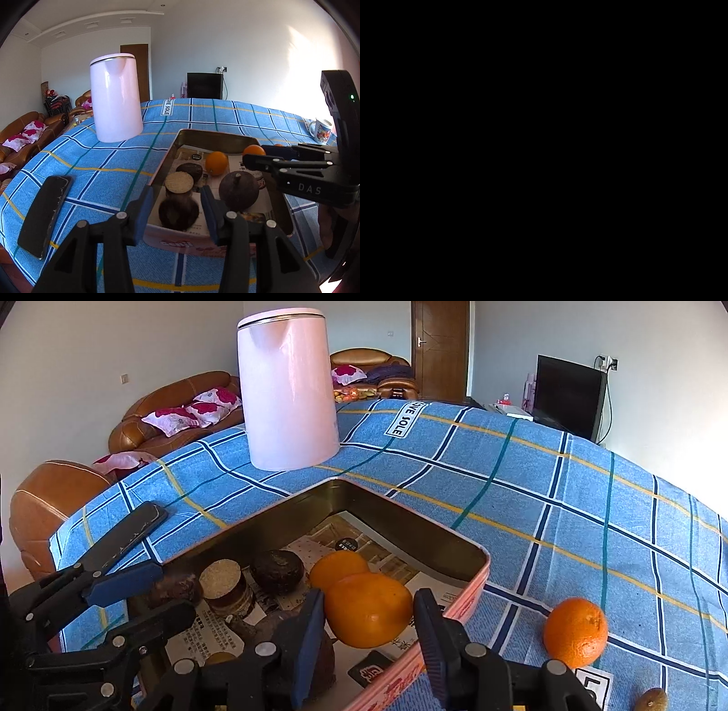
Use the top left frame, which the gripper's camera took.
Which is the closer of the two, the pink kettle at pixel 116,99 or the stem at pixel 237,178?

stem

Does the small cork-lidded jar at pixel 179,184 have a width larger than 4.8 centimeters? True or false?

False.

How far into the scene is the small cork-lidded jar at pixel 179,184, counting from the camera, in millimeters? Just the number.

154

